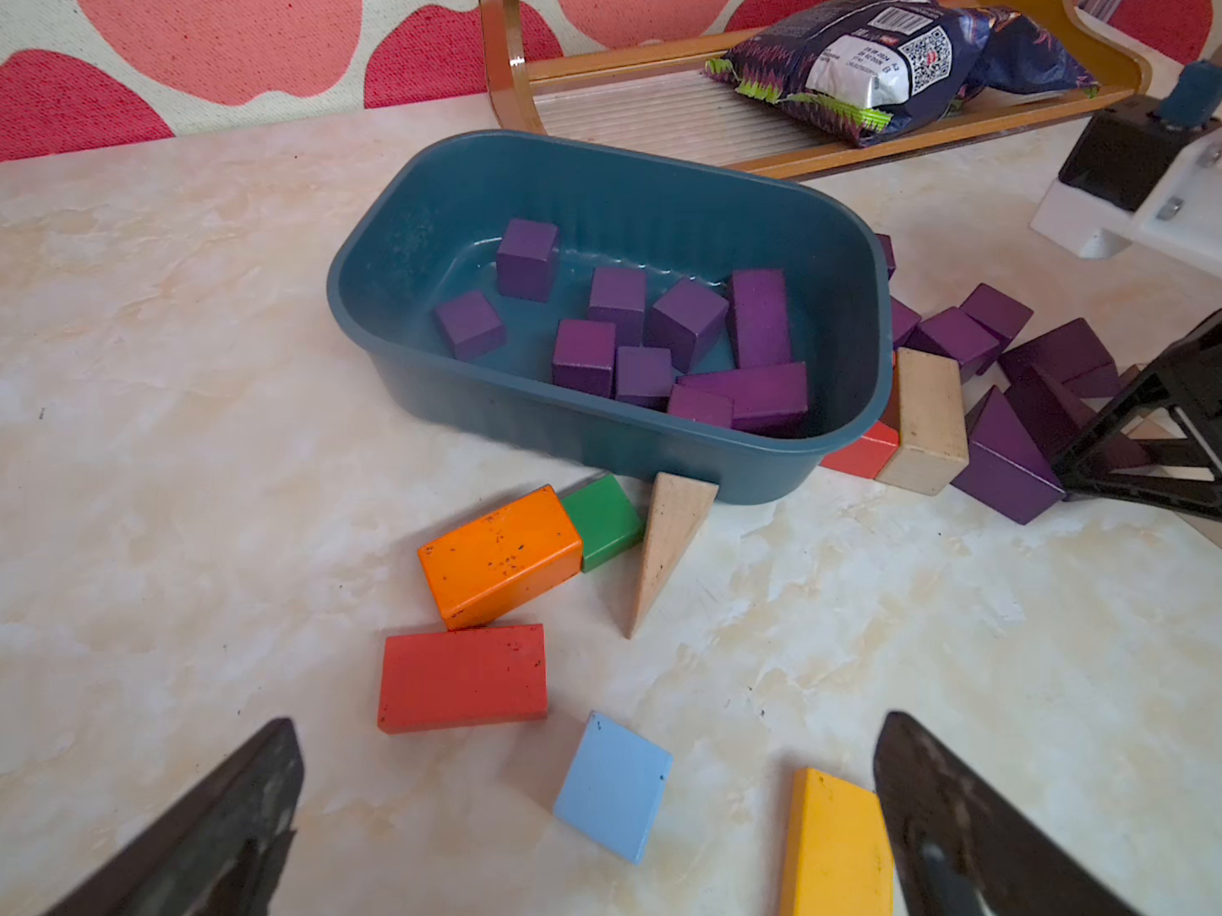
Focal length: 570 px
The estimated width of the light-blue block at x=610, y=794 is 2.9cm.
